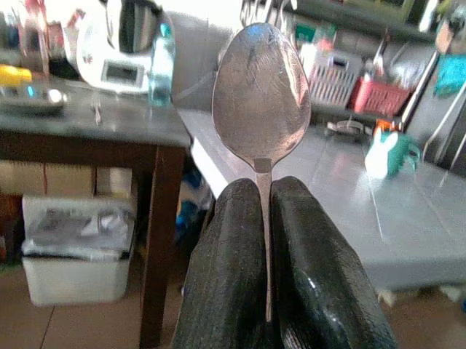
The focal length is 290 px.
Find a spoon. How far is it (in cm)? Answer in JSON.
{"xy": [261, 99], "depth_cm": 12.1}
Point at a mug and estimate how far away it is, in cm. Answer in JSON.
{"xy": [392, 148], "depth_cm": 62.7}
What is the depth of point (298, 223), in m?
0.068
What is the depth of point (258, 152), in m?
0.119
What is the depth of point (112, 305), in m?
1.057
